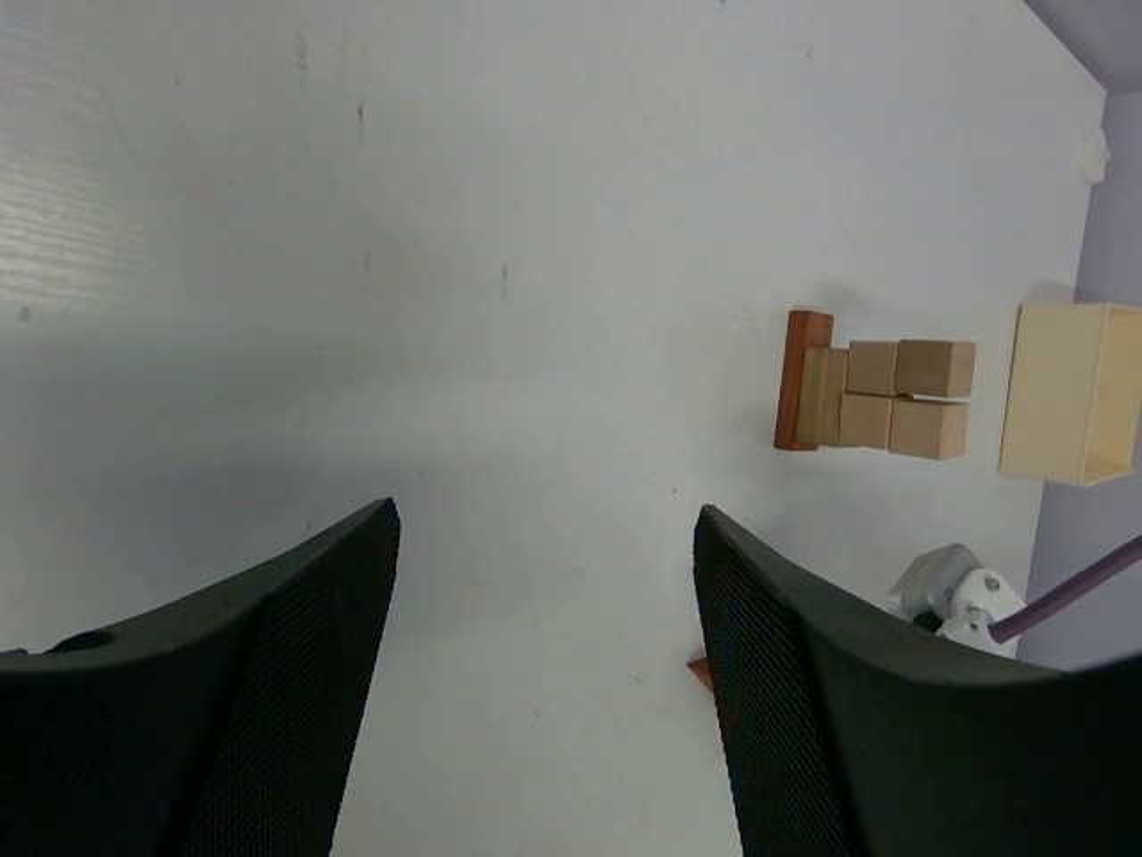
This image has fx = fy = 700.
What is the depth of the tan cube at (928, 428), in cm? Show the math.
Real size ≈ 3.1 cm
Edge pixels: (926, 457), (931, 400)
Apparent size = √((931 - 926)² + (457 - 400)²) = 57 px
Distance from the camera = focal length · real size / apparent size = 700 · 3.1 / 57 = 38.1 cm
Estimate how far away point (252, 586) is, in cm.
9.6
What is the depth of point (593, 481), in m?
0.363
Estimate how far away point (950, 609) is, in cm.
28.6
